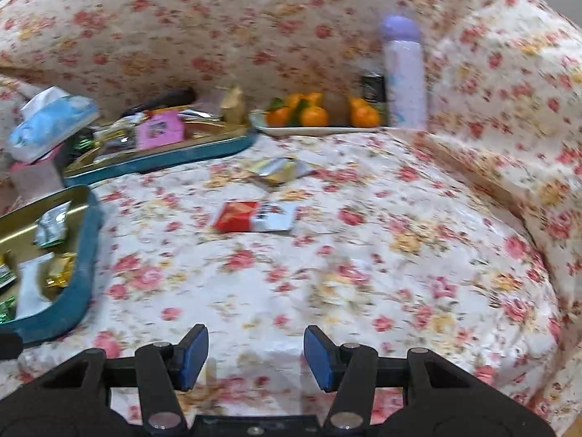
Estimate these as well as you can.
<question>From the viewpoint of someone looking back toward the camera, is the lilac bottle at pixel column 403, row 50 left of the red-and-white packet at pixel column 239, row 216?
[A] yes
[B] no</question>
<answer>A</answer>
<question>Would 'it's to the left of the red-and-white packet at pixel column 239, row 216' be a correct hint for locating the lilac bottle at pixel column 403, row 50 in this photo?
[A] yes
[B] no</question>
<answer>B</answer>
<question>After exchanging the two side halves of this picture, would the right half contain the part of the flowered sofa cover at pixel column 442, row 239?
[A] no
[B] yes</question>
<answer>A</answer>
